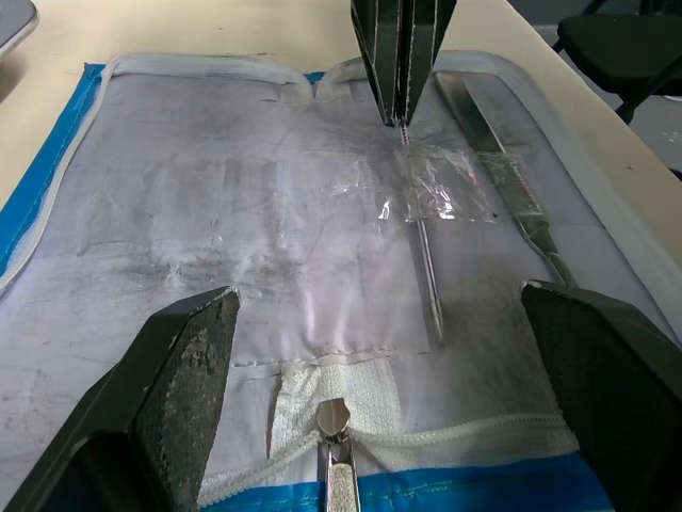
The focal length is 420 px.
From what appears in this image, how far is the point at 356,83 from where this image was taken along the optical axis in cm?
16.6

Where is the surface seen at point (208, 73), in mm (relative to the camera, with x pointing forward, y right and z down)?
(172, -55, -76)

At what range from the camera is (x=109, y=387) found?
5.9 cm

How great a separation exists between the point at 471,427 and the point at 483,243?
0.158ft

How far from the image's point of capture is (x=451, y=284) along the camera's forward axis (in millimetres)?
104

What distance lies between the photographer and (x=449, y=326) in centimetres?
9.7

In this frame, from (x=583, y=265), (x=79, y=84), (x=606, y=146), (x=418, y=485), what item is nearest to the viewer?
(x=418, y=485)

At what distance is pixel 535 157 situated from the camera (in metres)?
0.138

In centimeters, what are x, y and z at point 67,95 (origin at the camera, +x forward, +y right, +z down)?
(16.3, -10.8, -6.3)

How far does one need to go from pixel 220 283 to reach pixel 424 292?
0.051m

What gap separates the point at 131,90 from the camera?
0.162 m

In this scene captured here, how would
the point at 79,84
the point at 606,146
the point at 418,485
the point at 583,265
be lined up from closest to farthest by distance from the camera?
the point at 418,485, the point at 583,265, the point at 606,146, the point at 79,84

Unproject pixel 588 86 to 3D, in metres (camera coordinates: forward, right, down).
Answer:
(0.170, 0.101, -0.069)

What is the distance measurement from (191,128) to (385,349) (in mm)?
103

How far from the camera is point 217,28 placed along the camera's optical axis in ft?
0.679

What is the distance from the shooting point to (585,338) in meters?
0.073

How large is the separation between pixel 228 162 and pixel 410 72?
6.4cm

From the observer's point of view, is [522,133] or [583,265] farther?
[522,133]

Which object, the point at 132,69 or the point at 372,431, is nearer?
the point at 372,431

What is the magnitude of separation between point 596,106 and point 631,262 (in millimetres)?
82

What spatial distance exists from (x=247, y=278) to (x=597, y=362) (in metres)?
0.076

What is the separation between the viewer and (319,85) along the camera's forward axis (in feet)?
0.540
